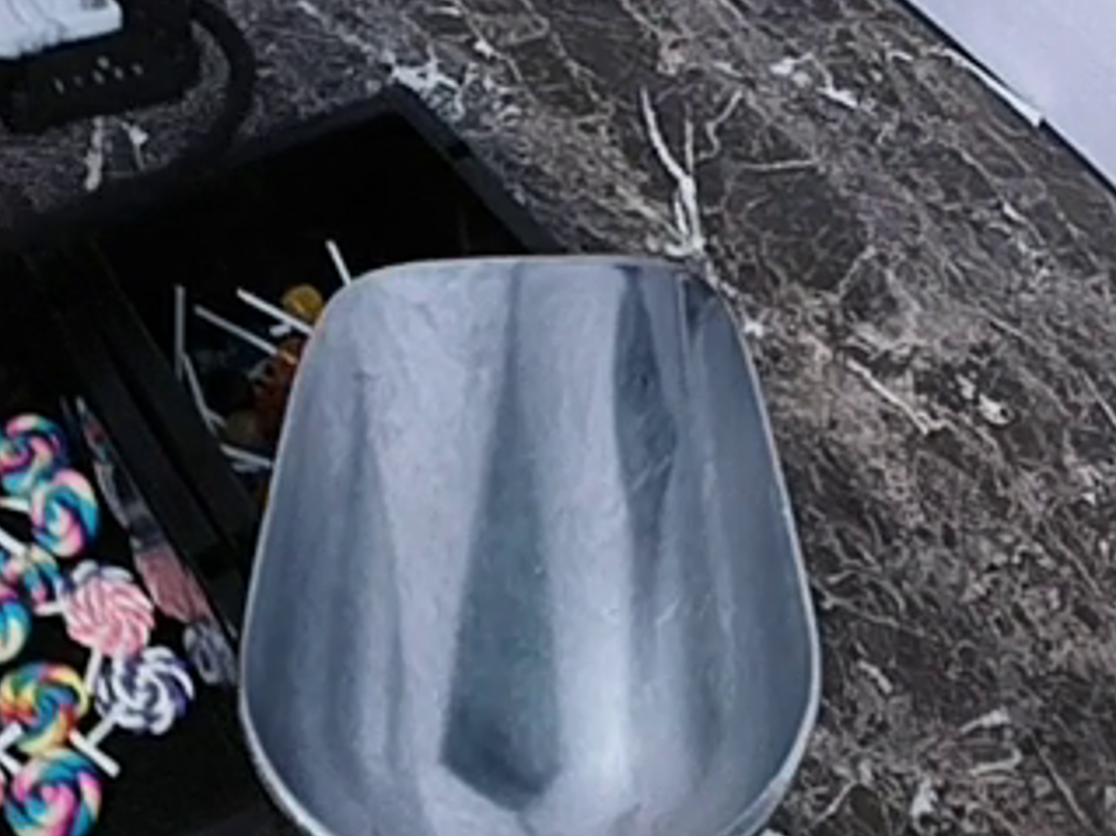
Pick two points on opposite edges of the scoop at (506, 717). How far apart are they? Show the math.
Real size: about 5.5 cm
Opposite edges: (243, 717), (813, 717)
Size in the image = 813 - 243 = 570 px
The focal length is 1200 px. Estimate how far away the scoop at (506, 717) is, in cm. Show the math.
Distance = focal length * real size / size in the image = 1200 * 5.5 / 570 = 11.6 cm
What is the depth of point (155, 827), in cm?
28.1
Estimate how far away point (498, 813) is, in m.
0.109
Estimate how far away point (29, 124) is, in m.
0.276
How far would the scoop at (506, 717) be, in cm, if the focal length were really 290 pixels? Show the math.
Distance = focal length * real size / size in the image = 290 * 5.5 / 570 = 2.8 cm
